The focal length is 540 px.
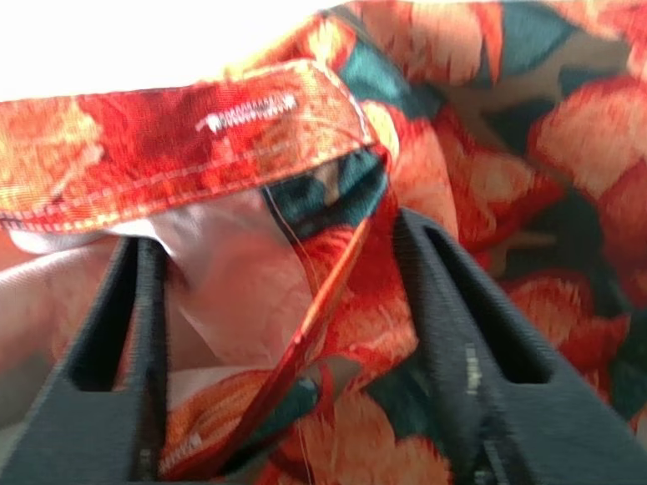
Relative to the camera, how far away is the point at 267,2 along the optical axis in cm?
24.8

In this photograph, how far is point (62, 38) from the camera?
0.910ft

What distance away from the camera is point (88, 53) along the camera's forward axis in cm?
27.3

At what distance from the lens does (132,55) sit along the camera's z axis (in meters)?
0.267

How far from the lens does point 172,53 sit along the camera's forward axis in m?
0.261

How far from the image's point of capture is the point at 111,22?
0.268m

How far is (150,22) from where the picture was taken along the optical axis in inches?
10.35

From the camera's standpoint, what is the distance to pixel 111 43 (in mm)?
269
